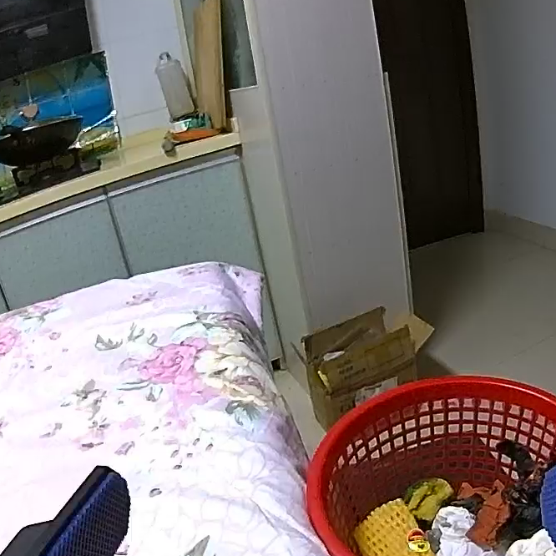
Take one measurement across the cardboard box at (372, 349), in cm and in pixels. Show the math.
Physical span ≈ 34.9 cm
Edges: (309, 386), (423, 321)
Span in the image = √((423 - 309)² + (386 - 321)²) = 131 px
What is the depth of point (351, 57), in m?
1.10
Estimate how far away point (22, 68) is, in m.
1.30
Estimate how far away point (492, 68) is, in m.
2.13
